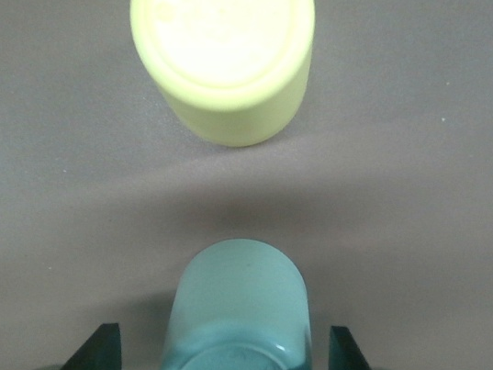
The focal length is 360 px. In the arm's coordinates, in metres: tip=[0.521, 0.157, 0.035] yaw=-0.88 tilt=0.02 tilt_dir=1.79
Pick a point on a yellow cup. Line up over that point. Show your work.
Yellow cup: pixel (224, 48)
Where the gripper would land: (228, 334)
Gap right in the picture ≈ 0.004 m
Gap up in the picture ≈ 0.113 m
Picture right, in the arm's axes = (cos(yaw), sin(yaw)) = (cos(-0.88), sin(-0.88)) = (0.637, -0.771)
Picture up, in the arm's axes = (-sin(yaw), cos(yaw)) = (0.771, 0.637)
Move = gap right * picture right + gap up * picture up = 0.004 * (0.637, -0.771) + 0.113 * (0.771, 0.637) = (0.090, 0.069) m
New position = tip + move = (0.521, 0.157) + (0.090, 0.069) = (0.611, 0.226) m
Length of the move = sqrt(0.090^2 + 0.069^2) = 0.113 m
Lined up before moving (within 0.02 m)? 0.113 >= 0.02, so no
